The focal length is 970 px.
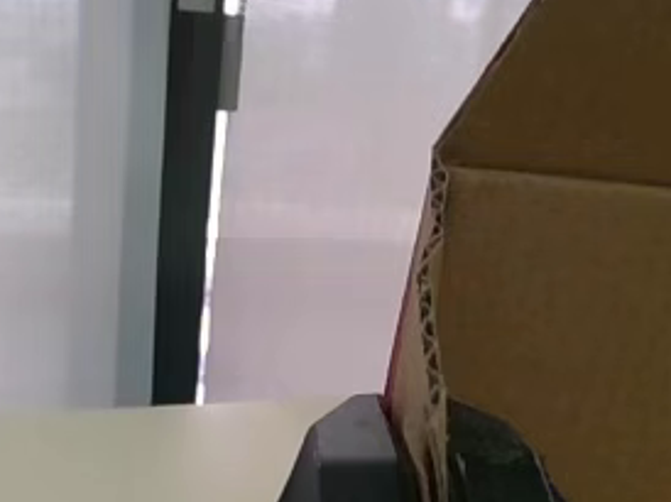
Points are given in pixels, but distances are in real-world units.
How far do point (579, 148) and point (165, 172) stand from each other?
26.85 inches

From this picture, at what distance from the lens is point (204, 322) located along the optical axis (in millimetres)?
826

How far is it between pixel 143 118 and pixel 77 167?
0.063m

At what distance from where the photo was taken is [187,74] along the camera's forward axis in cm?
74.9

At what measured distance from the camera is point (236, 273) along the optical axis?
2.728ft

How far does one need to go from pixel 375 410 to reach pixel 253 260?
2.472 ft

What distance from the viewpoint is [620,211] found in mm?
110

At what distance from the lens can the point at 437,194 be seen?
10.0cm

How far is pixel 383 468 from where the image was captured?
7.4cm

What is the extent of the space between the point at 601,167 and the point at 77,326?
71.1 centimetres

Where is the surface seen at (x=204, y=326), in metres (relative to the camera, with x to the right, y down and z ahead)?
(-0.113, 0.066, 0.827)

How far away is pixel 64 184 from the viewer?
73.9 centimetres

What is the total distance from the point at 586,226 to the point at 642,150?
1.0 centimetres

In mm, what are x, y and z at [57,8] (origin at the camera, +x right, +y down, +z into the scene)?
(-200, -173, 703)

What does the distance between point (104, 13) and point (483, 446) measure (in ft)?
2.272

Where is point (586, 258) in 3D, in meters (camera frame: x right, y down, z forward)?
(0.029, 0.001, 0.112)

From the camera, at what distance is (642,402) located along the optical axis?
12.7 cm

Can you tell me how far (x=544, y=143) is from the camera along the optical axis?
10.1 centimetres
